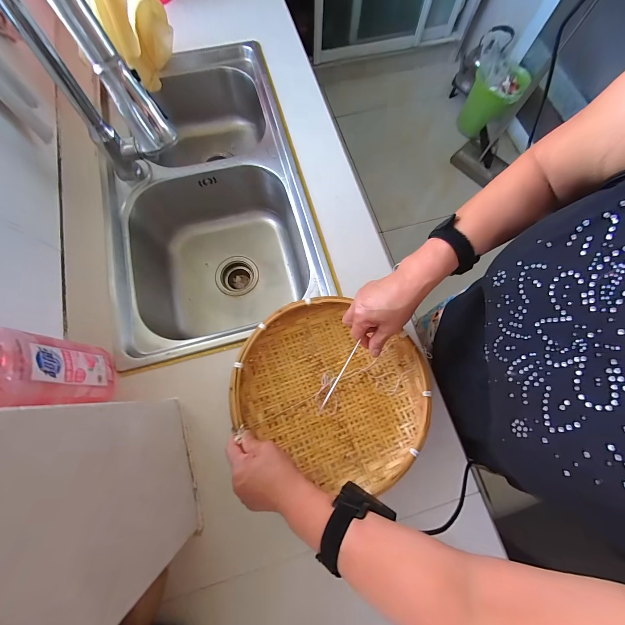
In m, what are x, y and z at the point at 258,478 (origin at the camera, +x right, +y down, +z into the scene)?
(-0.066, 0.201, 0.339)

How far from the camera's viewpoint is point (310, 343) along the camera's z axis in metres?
0.481

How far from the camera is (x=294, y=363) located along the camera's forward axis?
473 mm

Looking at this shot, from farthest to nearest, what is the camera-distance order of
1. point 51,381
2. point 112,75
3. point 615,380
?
point 51,381 → point 112,75 → point 615,380

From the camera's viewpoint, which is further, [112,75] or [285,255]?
[285,255]

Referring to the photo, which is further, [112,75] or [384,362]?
[384,362]

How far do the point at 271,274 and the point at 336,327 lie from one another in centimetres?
32.3

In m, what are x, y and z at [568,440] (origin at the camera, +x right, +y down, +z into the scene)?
(0.183, 0.091, 0.200)

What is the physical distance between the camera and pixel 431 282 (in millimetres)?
344

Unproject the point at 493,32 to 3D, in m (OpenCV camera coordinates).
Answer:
(0.859, -1.329, 1.326)

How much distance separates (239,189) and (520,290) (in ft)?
2.097

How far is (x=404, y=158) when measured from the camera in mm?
1658

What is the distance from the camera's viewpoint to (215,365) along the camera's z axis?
485 mm

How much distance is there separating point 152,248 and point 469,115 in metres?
1.660

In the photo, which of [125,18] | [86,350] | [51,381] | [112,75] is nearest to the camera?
[112,75]

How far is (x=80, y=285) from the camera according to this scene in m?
0.634

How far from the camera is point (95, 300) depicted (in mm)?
653

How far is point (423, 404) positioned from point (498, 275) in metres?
0.233

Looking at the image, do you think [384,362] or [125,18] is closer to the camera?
[384,362]

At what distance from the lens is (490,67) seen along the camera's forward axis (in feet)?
4.440

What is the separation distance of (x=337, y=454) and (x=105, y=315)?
622mm

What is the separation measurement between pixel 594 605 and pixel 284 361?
386 mm

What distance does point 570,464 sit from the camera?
0.197 metres
